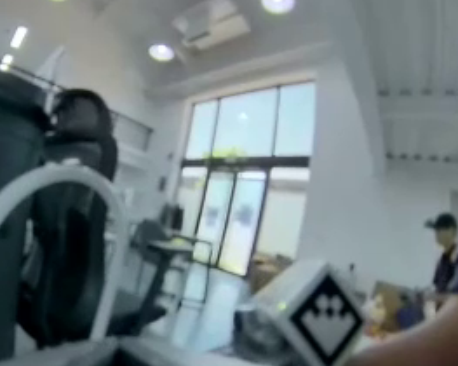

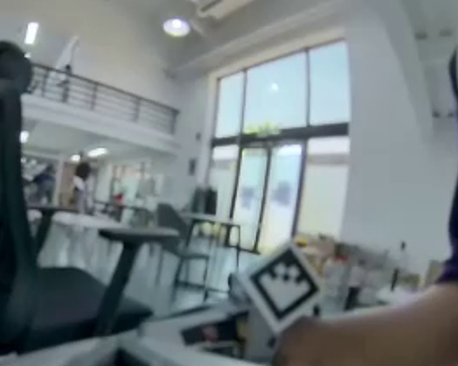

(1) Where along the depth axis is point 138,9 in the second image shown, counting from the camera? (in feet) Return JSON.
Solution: {"result_ft": 17.5}
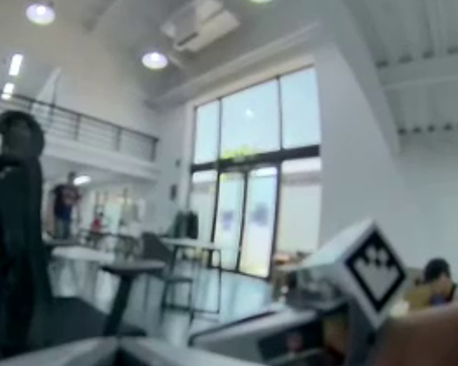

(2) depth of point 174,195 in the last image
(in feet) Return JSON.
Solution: {"result_ft": 20.9}
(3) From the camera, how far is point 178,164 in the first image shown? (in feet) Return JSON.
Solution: {"result_ft": 21.6}
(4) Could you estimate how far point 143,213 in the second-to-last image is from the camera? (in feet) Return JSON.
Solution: {"result_ft": 14.8}
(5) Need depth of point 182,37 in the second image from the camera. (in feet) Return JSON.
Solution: {"result_ft": 21.2}
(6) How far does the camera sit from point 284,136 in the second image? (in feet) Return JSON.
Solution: {"result_ft": 17.6}
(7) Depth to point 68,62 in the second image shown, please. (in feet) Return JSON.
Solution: {"result_ft": 15.2}
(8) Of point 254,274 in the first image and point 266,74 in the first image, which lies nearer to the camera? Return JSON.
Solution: {"result": "point 254,274 in the first image"}
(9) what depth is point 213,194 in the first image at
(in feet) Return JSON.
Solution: {"result_ft": 20.1}
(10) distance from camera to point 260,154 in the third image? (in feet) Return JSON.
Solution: {"result_ft": 18.6}
